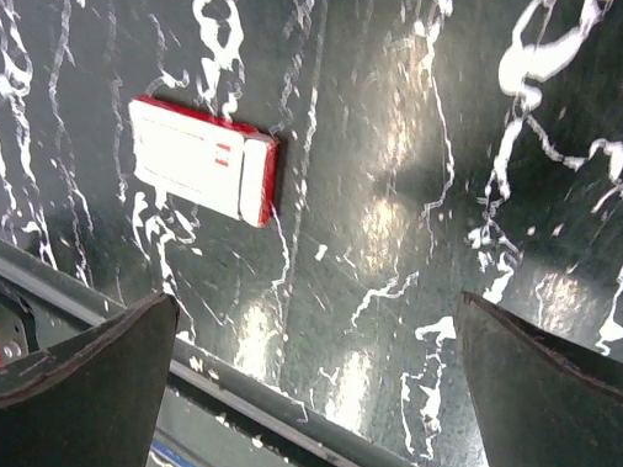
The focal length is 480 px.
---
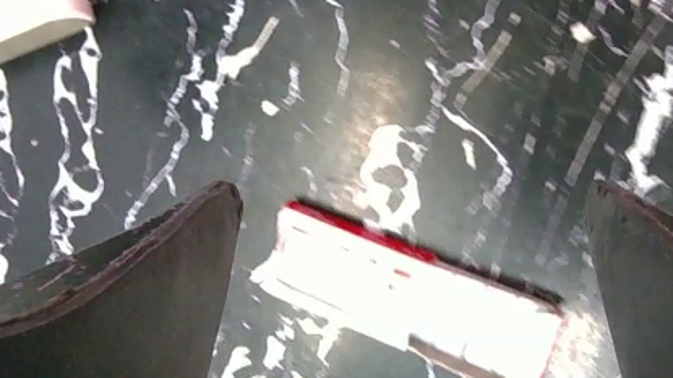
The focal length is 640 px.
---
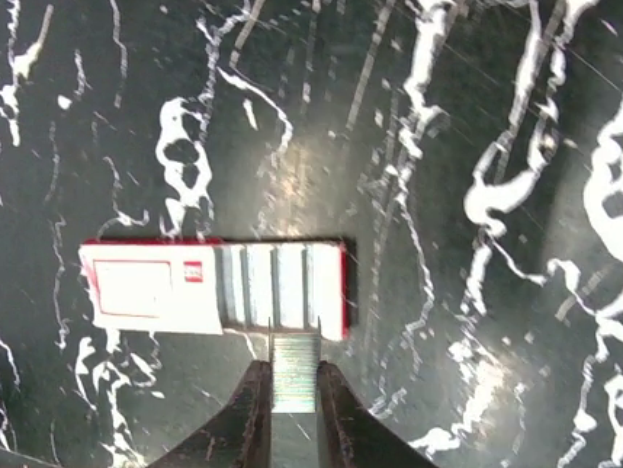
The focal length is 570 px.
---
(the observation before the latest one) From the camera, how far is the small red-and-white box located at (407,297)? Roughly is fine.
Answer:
258 millimetres
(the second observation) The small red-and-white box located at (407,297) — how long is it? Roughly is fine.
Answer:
122 millimetres
